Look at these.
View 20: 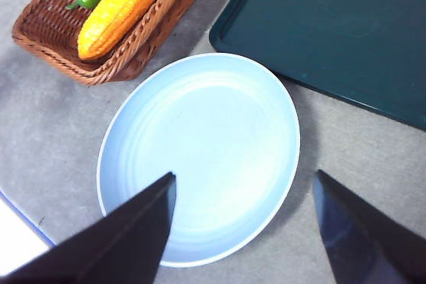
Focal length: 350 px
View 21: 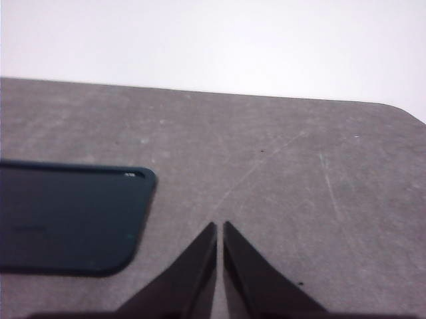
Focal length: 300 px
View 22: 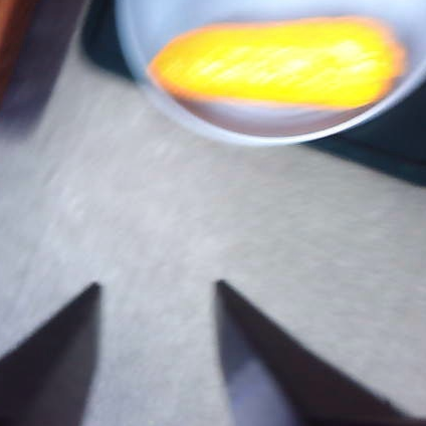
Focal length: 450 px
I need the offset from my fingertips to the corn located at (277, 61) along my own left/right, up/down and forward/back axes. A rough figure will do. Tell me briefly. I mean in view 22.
Travel 6 cm right, 5 cm up and 15 cm forward.
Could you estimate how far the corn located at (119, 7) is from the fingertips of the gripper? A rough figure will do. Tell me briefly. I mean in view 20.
34 cm in a straight line.
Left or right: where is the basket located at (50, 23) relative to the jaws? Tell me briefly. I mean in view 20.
left
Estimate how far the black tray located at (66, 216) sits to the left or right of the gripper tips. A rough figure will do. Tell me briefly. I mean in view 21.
Roughly 16 cm left for the black tray located at (66, 216).
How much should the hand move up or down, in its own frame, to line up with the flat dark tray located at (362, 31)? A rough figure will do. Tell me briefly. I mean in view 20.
Move 1 cm up.
